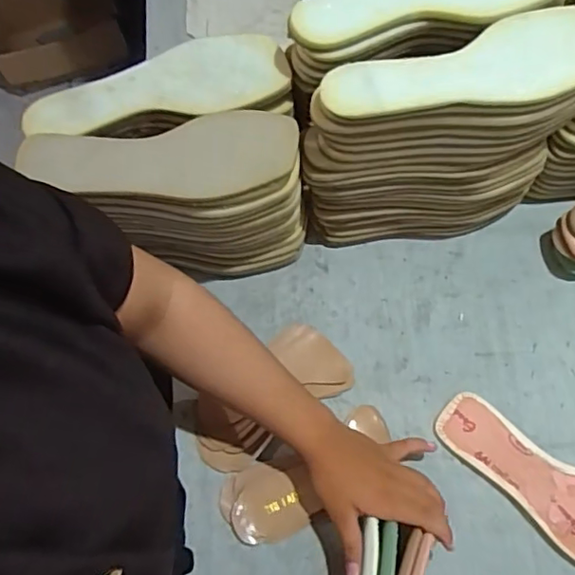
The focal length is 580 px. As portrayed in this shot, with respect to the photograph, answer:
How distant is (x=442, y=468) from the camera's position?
1.921ft

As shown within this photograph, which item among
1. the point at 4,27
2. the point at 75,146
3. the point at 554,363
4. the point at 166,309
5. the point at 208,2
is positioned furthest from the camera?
the point at 4,27

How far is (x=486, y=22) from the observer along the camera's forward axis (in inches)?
18.85

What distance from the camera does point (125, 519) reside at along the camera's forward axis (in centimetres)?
27.9

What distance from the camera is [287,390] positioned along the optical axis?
1.629ft

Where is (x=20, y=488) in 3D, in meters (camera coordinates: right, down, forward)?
(-0.105, 0.079, 0.232)

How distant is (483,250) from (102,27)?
138.6cm

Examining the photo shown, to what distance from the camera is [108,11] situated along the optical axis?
1586 millimetres

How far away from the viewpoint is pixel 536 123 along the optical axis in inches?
19.33

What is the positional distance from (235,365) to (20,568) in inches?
10.24

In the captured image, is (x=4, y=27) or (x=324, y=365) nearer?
(x=324, y=365)

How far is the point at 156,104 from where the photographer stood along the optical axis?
522mm

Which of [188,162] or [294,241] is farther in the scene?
[294,241]

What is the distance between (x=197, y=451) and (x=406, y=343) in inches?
9.74

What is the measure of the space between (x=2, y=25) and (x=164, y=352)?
5.133ft

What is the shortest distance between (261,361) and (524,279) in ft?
1.138

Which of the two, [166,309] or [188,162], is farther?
[188,162]

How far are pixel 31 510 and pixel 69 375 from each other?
5.9 cm

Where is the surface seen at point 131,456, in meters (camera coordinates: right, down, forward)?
(-0.078, 0.085, 0.294)

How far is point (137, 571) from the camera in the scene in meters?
0.283

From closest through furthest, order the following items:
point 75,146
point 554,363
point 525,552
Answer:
point 75,146
point 525,552
point 554,363

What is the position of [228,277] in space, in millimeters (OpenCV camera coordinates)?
(-67, -12, 653)

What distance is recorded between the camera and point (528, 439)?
0.578 m
